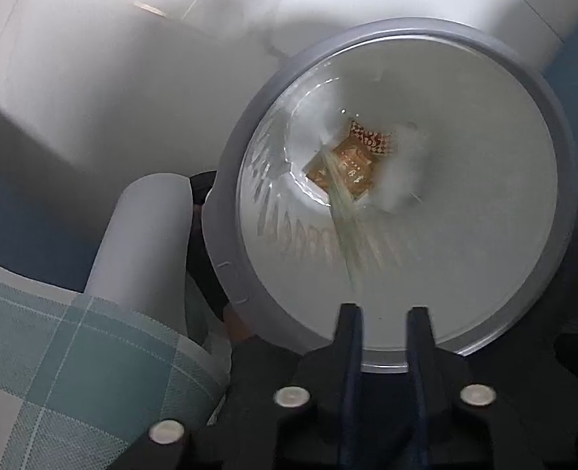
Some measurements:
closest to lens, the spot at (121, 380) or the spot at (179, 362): the spot at (121, 380)
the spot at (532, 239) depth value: 22.9cm
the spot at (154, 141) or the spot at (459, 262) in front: the spot at (459, 262)
